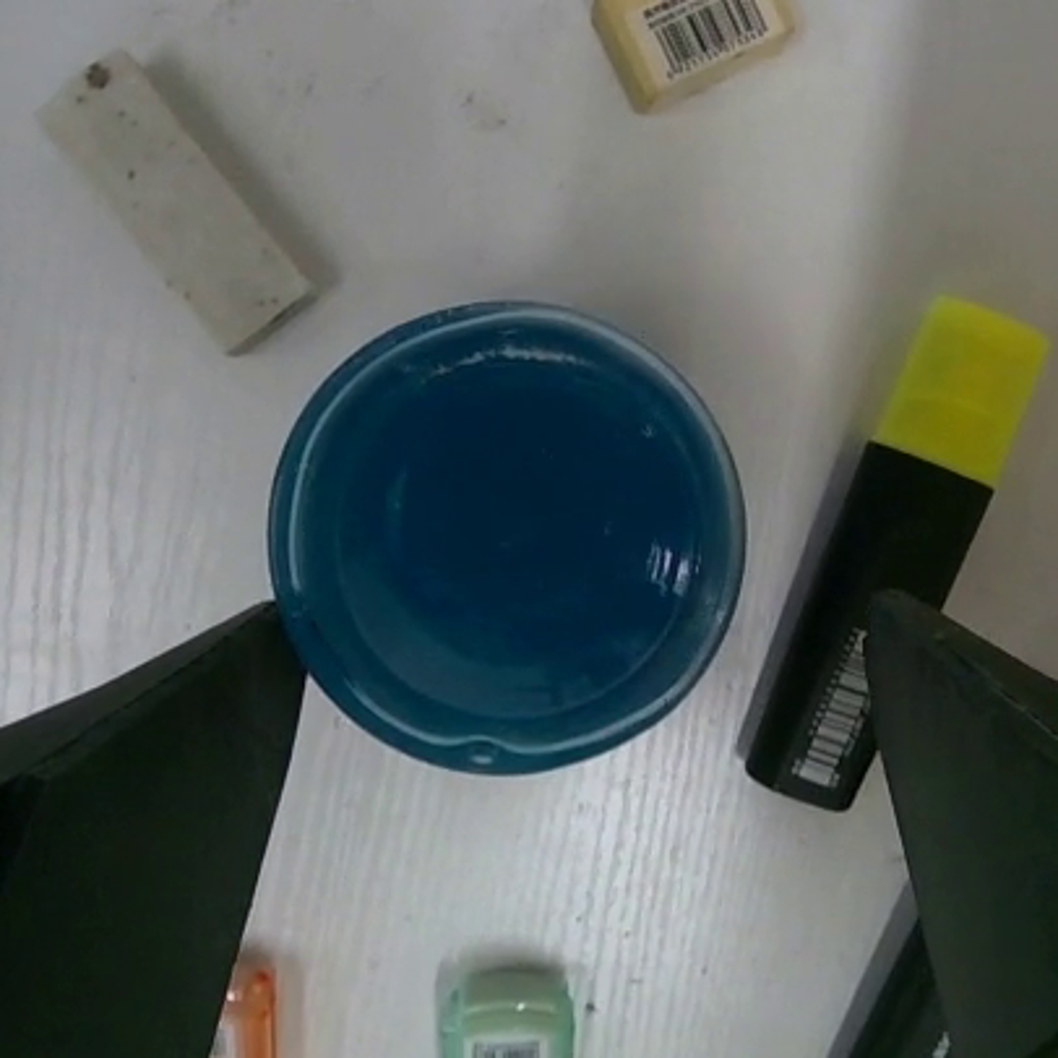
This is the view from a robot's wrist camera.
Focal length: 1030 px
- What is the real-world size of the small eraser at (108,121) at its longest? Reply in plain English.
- The longest measurement of the small eraser at (108,121) is around 5.5 cm.
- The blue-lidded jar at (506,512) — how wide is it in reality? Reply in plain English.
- In reality, the blue-lidded jar at (506,512) is 6.4 cm wide.
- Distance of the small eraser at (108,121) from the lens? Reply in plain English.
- Measured from the camera, the small eraser at (108,121) is 18.4 cm away.
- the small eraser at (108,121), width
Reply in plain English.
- The real-world width of the small eraser at (108,121) is close to 1.9 cm.
